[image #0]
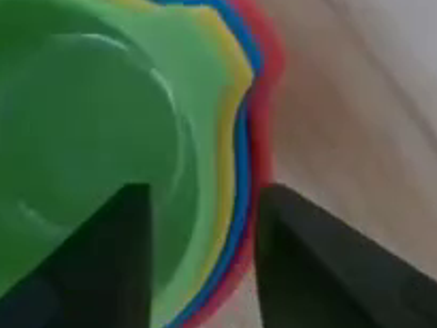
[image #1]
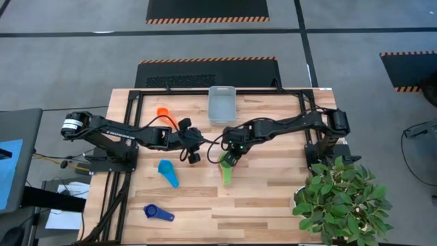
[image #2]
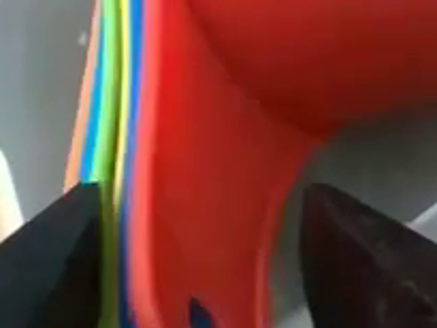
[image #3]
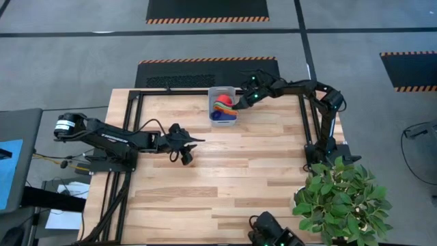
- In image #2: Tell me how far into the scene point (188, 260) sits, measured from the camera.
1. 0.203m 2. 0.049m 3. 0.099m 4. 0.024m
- 3
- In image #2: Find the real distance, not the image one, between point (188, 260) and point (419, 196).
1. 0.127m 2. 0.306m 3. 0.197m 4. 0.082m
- 4
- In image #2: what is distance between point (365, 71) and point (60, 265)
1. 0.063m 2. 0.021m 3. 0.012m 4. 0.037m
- 1
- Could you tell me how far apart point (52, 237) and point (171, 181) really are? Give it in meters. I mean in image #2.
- 0.021m
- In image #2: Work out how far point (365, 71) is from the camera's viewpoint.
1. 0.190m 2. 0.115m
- 2
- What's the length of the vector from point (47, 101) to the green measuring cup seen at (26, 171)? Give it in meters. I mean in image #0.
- 0.017m
